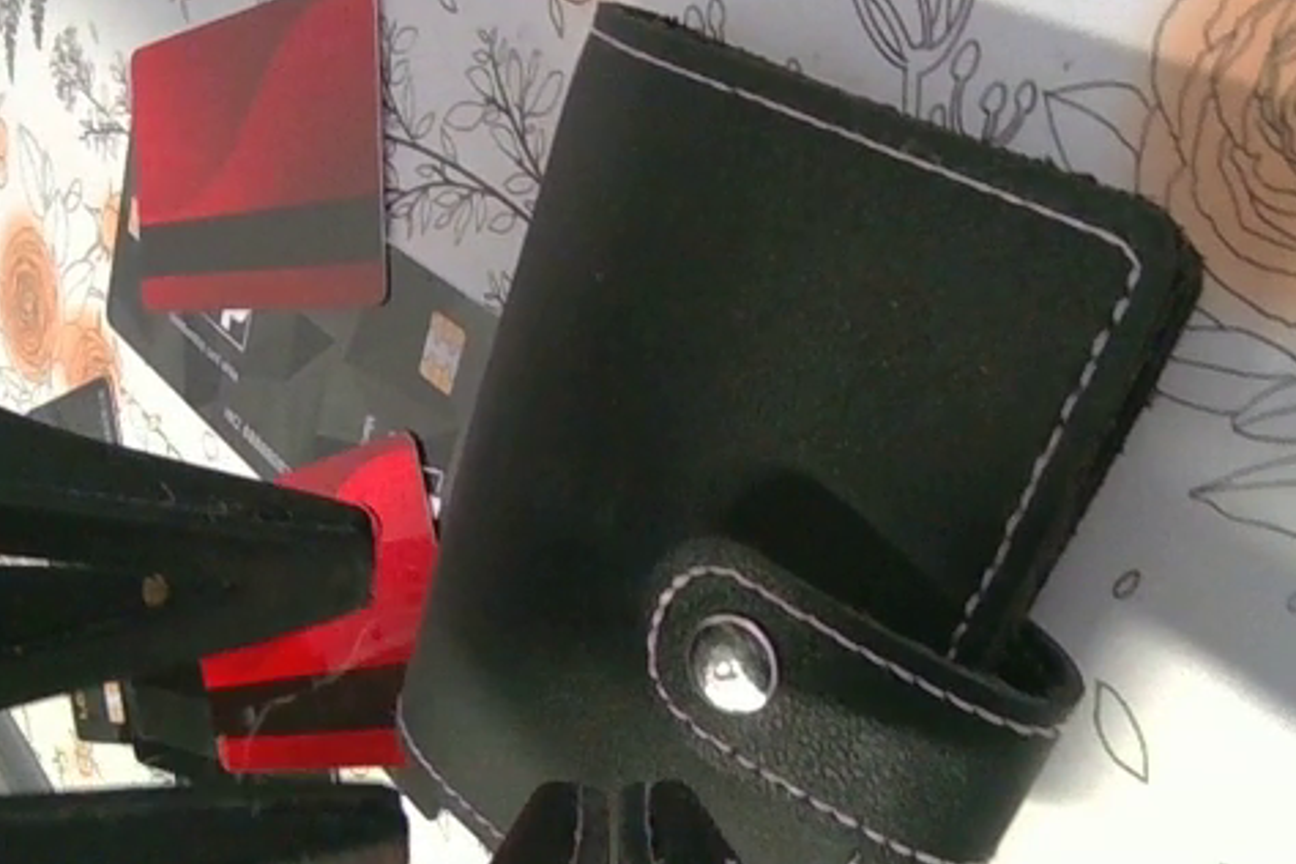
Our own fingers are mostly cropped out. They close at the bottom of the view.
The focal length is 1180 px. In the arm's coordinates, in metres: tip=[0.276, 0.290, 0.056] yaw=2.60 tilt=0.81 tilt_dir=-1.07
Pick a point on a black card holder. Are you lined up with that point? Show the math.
Black card holder: at (846, 315)
Going straight down, the gripper lands at: (802, 761)
Offset right in the picture ≈ 0.002 m
Offset up in the picture ≈ 0.042 m
Picture right, in the arm's axes = (cos(yaw), sin(yaw)) = (cos(2.60), sin(2.60)) = (-0.857, 0.516)
Picture up, in the arm's axes = (-sin(yaw), cos(yaw)) = (-0.516, -0.857)
Move = offset right × picture right + offset up × picture up = 0.002 × (-0.857, 0.516) + 0.042 × (-0.516, -0.857) = (-0.023, -0.035) m
New position = tip + move = (0.276, 0.290) + (-0.023, -0.035) = (0.253, 0.255) m
Distance to move = √((-0.023)² + (-0.035)²) = 0.042 m
Lined up (within 0.02 m)? 0.042 ≥ 0.02, so no
